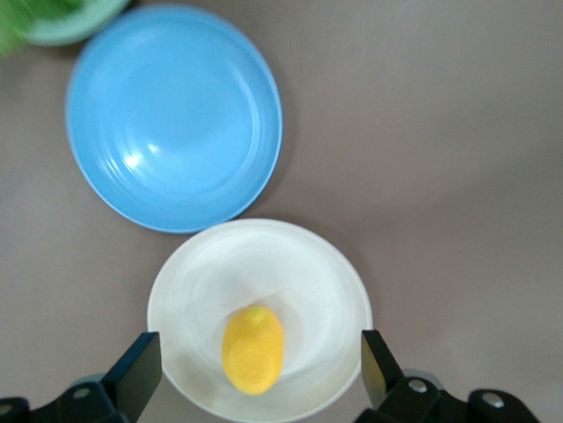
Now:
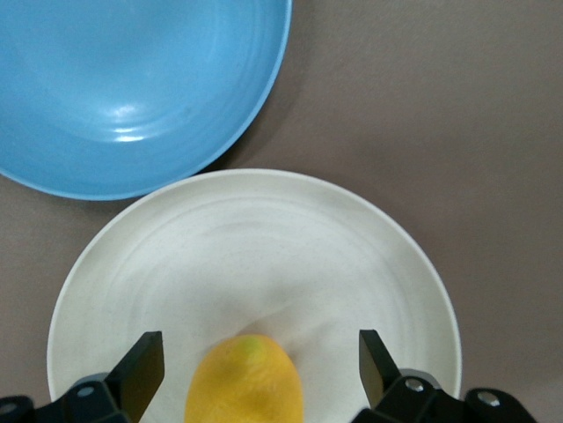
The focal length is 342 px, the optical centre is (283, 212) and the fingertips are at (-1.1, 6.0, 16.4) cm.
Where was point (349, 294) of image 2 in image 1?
[313, 285]
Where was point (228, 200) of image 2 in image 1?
[245, 231]
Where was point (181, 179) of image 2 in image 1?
[220, 223]
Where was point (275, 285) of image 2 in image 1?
[271, 278]
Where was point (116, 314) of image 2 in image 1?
[181, 292]
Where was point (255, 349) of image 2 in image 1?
[259, 313]
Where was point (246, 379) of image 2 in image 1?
[254, 328]
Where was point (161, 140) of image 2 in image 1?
[208, 198]
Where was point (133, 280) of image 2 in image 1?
[190, 274]
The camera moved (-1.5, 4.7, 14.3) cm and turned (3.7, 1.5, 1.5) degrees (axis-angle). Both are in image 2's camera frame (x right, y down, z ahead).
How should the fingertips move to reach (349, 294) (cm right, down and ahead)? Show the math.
Same point in image 1: (313, 285)
Lens distortion: small
Corrected for the turn = (313, 285) rotated by (-3.7, -1.5, -1.5) degrees = (307, 308)
Shift in x = 307 - 349 = -42 px
Pixels from centre = 307 - 283 = 24 px
Depth = (focal length · move right - pixels from centre · move ahead) / shift = (342 · (-1.5) - 24 · 14.3) / (-42) = (-513 - 343.2) / (-42) = -856.2 / (-42) = 20.4 cm
Right of the camera = (x - centre x) · depth / focal length = (349 - 283) · 20.4 / 342 = 3.9 cm
Down from the camera = (y - centre y) · depth / focal length = (294 - 212) · 20.4 / 342 = 4.9 cm
Offset = (right, down, depth) - fingertips = (3.9, 4.9, 20.4) - (-1.1, 6.0, 16.4) = (5.0, -1.1, 4.0) cm
Between the fingers? no
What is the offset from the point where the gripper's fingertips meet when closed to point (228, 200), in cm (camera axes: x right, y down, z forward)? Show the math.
Same point in image 1: (245, 231)
Lens distortion: small
Corrected for the turn = (245, 231) rotated by (-3.7, -1.5, -1.5) degrees = (236, 254)
Shift in y = 254 - 200 = 54 px
Pixels from centre = 254 - 212 = 42 px
Depth = (focal length · move down - pixels from centre · move ahead) / shift = (342 · 4.7 - 42 · 14.3) / 54 = (1607.4 - 600.6) / 54 = 1006.8 / 54 = 18.6 cm
Right of the camera = (x - centre x) · depth / focal length = (228 - 283) · 18.6 / 342 = -3.0 cm
Down from the camera = (y - centre y) · depth / focal length = (200 - 212) · 18.6 / 342 = -0.7 cm
Offset = (right, down, depth) - fingertips = (-3.0, -0.7, 18.6) - (-1.1, 6.0, 16.4) = (-1.9, -6.7, 2.2) cm
Between the fingers? no
